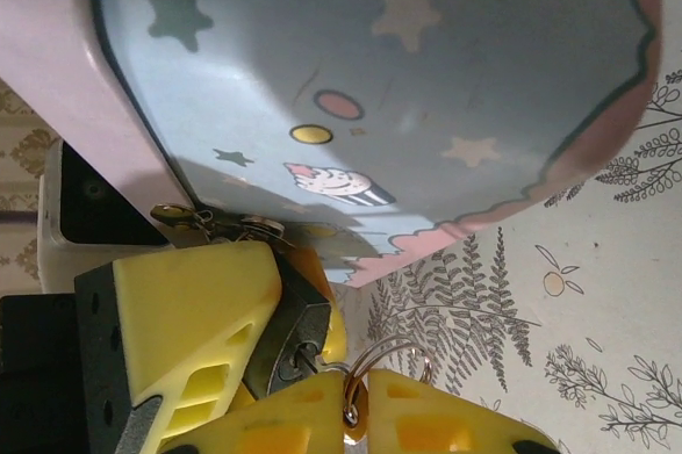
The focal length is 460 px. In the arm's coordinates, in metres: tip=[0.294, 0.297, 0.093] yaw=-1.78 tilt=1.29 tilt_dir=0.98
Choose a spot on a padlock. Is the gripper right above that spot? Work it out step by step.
Padlock: at (289, 344)
Going straight down, the gripper lands at: (640, 347)
Error right in the image: about -0.013 m
Error up in the image: about 0.007 m
Image right, in the arm's axes = (cos(yaw), sin(yaw)) = (cos(-1.78), sin(-1.78)) = (-0.208, -0.978)
Image up, in the arm's axes = (-sin(yaw), cos(yaw)) = (0.978, -0.208)
Move = error right * image right + error up * image up = -0.013 * (-0.208, -0.978) + 0.007 * (0.978, -0.208) = (0.010, 0.011) m
Target = tip + move = (0.294, 0.297) + (0.010, 0.011) = (0.304, 0.308) m
Distance to move = sqrt(0.010^2 + 0.011^2) = 0.015 m
Lined up (within 0.02 m)? 0.015 < 0.02, so yes
